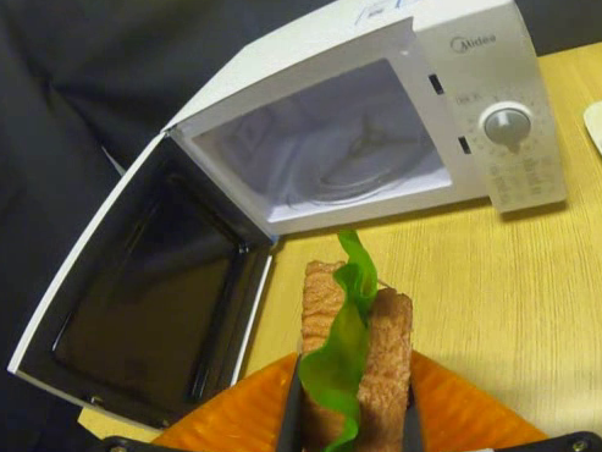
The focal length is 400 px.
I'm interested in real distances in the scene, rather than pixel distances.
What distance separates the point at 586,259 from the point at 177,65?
842 millimetres

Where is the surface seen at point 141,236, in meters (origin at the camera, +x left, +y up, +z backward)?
(0.164, -0.015, -0.378)

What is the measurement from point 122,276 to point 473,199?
0.39 meters

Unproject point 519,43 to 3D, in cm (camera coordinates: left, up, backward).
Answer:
(-15.4, 14.7, -21.8)

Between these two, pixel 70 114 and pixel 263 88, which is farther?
pixel 70 114

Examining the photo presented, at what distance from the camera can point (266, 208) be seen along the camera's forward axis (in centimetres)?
52.9

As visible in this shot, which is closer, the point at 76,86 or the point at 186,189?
the point at 186,189

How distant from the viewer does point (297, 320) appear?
0.45m

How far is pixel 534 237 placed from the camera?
0.34 meters

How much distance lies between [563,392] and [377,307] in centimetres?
22.7

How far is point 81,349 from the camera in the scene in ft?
0.95

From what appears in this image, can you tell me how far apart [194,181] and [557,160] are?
393 mm

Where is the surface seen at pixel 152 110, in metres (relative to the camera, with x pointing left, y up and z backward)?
(0.377, 0.314, -0.882)

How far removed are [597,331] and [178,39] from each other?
0.88 metres

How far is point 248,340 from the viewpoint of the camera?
1.545 feet

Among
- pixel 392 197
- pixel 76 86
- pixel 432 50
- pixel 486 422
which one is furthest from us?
pixel 76 86

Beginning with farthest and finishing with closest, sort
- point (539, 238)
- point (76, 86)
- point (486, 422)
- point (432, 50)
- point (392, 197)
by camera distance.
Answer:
point (76, 86) → point (392, 197) → point (539, 238) → point (432, 50) → point (486, 422)

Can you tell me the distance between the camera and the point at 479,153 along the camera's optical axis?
315 millimetres

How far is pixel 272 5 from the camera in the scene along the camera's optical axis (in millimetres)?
607

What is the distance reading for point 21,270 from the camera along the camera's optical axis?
103.5cm

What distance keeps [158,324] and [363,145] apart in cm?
36.6

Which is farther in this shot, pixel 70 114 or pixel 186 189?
pixel 70 114

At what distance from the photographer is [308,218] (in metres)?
0.51
